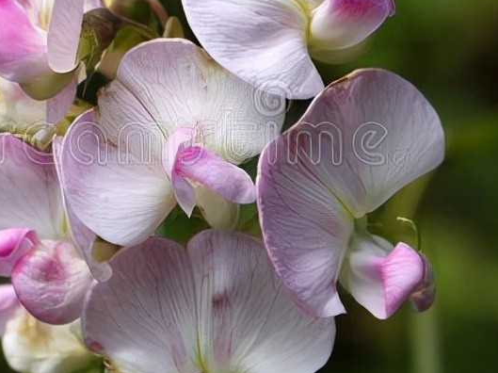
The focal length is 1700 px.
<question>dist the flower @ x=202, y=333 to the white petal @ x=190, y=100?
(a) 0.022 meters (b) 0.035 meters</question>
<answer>a</answer>
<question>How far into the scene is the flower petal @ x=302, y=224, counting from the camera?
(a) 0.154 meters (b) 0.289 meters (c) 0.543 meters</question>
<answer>a</answer>
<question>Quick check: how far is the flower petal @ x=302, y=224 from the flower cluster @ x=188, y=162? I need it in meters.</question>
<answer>0.012 meters</answer>
